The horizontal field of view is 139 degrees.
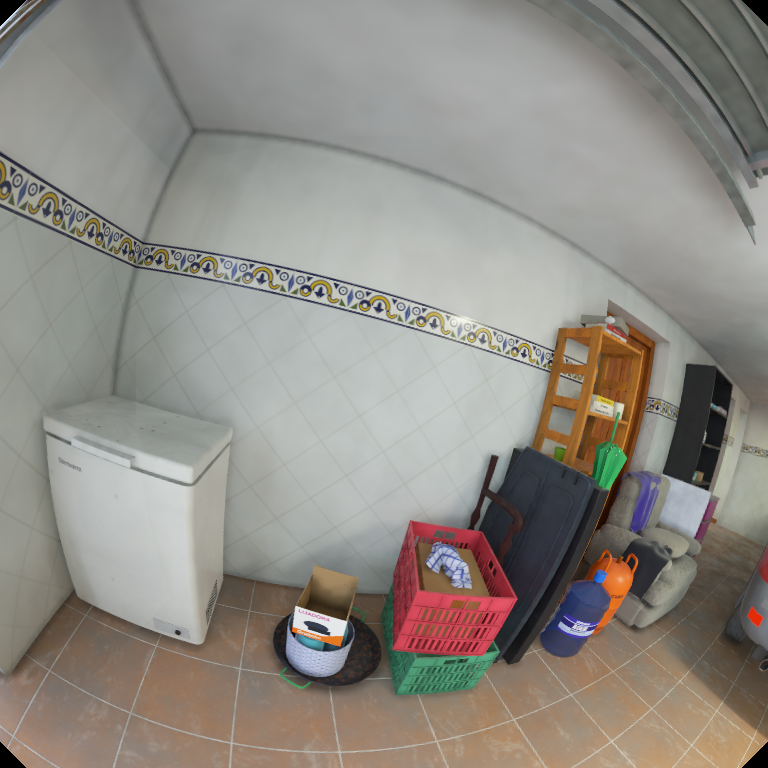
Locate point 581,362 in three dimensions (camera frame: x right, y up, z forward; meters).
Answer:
(1.159, 0.126, 1.606)

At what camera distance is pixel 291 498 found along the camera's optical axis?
133.8 cm

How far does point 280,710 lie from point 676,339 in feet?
11.40

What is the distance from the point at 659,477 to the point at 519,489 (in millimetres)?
1424

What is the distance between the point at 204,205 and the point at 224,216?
12.8 cm

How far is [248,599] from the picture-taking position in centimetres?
118.2

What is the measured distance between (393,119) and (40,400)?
1.66 meters

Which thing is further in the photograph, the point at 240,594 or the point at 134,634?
the point at 240,594

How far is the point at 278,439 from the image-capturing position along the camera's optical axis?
130.0 centimetres

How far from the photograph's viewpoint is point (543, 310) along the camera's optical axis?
1.51 meters

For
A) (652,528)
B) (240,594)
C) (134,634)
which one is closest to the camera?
(134,634)

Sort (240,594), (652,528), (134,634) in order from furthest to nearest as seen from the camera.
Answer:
(652,528) → (240,594) → (134,634)

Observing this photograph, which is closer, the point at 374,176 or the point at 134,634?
the point at 134,634

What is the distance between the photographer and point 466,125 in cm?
88.9

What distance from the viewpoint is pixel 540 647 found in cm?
110.9

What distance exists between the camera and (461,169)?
3.920ft

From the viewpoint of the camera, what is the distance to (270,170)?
1.16 meters

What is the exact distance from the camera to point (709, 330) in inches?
64.19

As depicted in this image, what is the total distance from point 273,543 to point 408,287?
136.5 centimetres

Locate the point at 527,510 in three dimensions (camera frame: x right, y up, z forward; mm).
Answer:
(653, -576, 1260)

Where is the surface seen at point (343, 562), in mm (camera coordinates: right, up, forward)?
(-206, -909, 1426)

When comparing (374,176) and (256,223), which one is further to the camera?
(374,176)

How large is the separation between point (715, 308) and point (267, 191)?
2881mm
